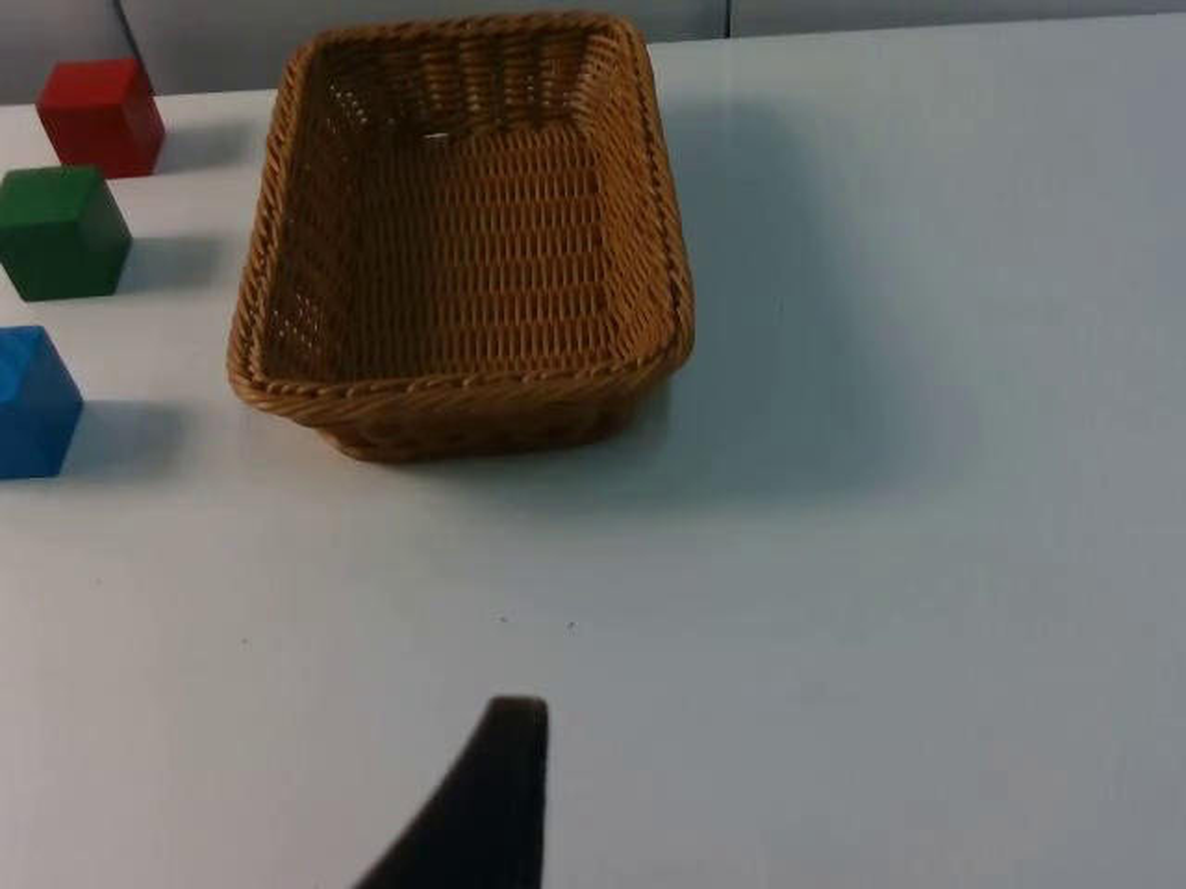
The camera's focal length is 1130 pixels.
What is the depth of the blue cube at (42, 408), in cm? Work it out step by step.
Actual span ≈ 6.8 cm
Opposite edges: (42, 326), (42, 476)
Span in pixels = 476 - 326 = 150 px
Distance = focal length × actual span / span in pixels = 1130 × 6.8 / 150 = 51.2 cm
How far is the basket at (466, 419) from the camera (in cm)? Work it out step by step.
Actual span ≈ 19.5 cm
Opposite edges: (249, 254), (681, 221)
Span in pixels = √((681 - 249)² + (254 - 221)²) = 433 px
Distance = focal length × actual span / span in pixels = 1130 × 19.5 / 433 = 50.9 cm
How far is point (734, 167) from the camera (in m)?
0.648
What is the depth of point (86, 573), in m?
0.483
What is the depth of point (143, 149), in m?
0.667
